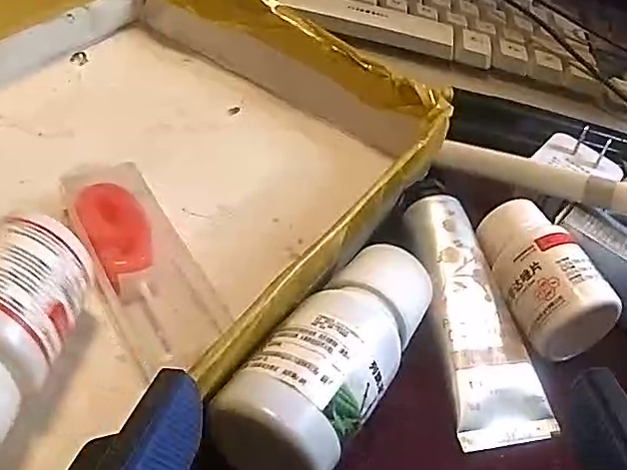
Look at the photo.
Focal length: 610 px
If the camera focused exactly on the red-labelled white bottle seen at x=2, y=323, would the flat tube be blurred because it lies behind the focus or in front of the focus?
Behind the focus.
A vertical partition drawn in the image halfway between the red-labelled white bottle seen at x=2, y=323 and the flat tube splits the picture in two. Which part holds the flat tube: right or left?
Right.
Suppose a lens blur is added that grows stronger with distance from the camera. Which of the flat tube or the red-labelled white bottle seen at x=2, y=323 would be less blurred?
The red-labelled white bottle.
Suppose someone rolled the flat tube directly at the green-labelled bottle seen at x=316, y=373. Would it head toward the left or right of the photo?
Left.
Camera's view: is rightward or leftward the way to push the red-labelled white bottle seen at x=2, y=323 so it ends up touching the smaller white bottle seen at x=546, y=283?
Rightward.
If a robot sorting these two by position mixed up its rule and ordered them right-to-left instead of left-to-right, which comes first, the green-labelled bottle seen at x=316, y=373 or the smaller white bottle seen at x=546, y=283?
The smaller white bottle.
